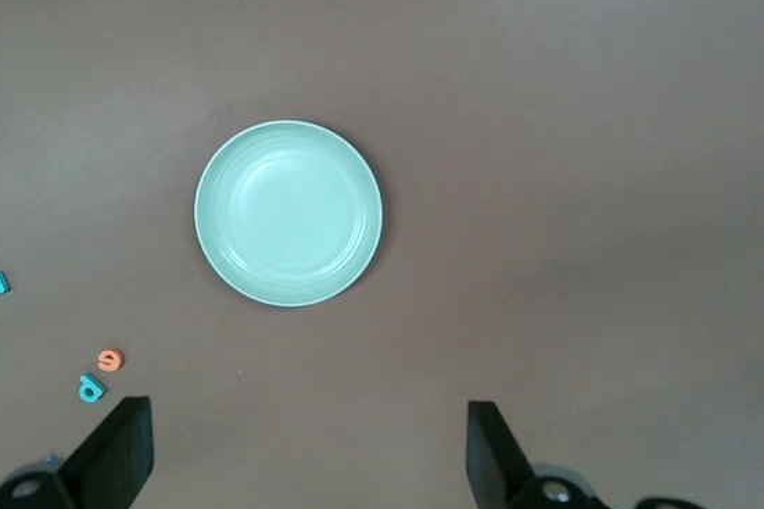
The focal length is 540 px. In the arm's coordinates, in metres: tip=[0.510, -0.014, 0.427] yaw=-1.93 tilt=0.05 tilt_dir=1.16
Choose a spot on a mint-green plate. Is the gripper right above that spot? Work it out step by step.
Mint-green plate: pixel (289, 208)
Spot straight below the gripper: (355, 227)
Error right in the image ≈ -0.072 m
Error up in the image ≈ 0.021 m
Image right, in the arm's axes = (cos(yaw), sin(yaw)) = (cos(-1.93), sin(-1.93)) = (-0.352, -0.936)
Image up, in the arm's axes = (-sin(yaw), cos(yaw)) = (0.936, -0.352)
Move = error right × image right + error up × image up = -0.072 × (-0.352, -0.936) + 0.021 × (0.936, -0.352) = (0.045, 0.060) m
Target = tip + move = (0.510, -0.014) + (0.045, 0.060) = (0.555, 0.046) m
Length of the move = √(0.045² + 0.060²) = 0.075 m
Lined up (within 0.02 m)? 0.075 ≥ 0.02, so no
